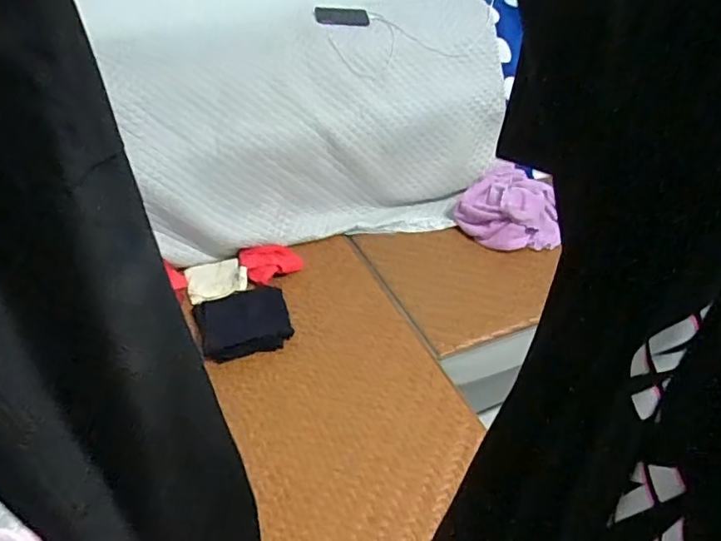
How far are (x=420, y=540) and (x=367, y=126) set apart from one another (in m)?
1.120

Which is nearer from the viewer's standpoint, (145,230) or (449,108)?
(145,230)

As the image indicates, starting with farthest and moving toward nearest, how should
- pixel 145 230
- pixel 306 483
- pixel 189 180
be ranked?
pixel 189 180
pixel 306 483
pixel 145 230

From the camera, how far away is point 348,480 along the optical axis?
1056mm

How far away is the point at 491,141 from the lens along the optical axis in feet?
5.900

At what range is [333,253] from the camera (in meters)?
1.618

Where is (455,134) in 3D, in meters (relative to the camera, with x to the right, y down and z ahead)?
(0.302, -0.434, 1.768)

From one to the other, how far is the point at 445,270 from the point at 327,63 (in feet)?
2.193

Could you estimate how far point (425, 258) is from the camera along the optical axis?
162.2 cm

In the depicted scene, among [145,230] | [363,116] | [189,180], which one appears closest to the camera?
[145,230]

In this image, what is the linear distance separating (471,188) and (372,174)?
1.143 feet

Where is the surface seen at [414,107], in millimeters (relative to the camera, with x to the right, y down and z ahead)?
(166, -499, 1697)

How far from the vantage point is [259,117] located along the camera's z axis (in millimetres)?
1490

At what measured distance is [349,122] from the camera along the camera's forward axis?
1.600m

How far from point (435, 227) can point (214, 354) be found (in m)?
0.809

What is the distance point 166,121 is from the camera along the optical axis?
138.7 cm

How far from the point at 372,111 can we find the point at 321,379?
2.686ft

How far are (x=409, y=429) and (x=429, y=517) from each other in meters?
0.191

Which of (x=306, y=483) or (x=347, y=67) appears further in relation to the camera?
(x=347, y=67)

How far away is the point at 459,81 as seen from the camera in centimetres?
175.3

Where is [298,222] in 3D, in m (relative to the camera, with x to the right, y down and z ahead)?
(-0.187, -0.144, 1.658)

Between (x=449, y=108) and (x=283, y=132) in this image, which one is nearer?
(x=283, y=132)

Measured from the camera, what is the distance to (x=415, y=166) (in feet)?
5.696
